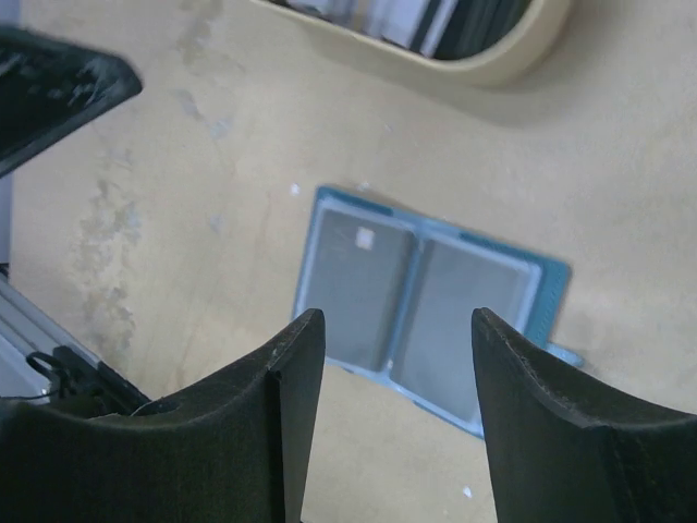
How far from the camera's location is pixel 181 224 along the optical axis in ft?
1.287

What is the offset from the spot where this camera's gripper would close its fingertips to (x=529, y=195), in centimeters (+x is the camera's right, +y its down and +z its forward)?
(7.3, -5.0, 7.5)

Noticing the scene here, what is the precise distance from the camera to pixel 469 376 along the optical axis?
241mm

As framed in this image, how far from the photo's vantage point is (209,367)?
1.269 ft

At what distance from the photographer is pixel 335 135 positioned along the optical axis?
29.2cm

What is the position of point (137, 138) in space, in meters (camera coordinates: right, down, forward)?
(-0.174, -0.102, 0.417)

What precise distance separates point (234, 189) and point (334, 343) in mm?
137

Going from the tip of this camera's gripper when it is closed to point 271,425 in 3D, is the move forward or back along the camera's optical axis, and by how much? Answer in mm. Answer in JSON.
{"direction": "back", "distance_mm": 59}

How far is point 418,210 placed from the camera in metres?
0.262

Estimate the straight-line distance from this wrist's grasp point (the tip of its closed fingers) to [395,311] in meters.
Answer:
0.117

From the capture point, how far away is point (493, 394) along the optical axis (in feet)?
0.355

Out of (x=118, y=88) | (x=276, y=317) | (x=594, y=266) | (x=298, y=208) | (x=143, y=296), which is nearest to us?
(x=118, y=88)

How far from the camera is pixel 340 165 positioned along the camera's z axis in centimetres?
29.3

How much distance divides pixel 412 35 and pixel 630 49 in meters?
0.102

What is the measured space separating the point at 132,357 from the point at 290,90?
29.2 centimetres

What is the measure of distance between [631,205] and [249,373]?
0.601 ft

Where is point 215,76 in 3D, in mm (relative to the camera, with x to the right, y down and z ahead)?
(-95, -133, 353)

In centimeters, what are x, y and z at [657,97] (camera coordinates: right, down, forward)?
(13.1, -7.0, 18.8)

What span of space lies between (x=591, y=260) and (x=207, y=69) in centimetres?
29.6

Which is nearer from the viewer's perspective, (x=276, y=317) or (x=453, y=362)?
(x=453, y=362)

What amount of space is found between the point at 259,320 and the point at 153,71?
22.1 cm

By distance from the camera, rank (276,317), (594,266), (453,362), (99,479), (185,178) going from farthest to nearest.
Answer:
1. (185,178)
2. (276,317)
3. (453,362)
4. (594,266)
5. (99,479)

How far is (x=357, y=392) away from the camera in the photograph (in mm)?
300

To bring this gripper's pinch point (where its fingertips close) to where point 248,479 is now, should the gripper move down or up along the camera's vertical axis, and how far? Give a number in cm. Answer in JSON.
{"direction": "down", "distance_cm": 1.8}

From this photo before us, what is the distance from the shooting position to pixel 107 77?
6.80 inches

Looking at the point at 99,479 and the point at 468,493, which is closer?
the point at 99,479
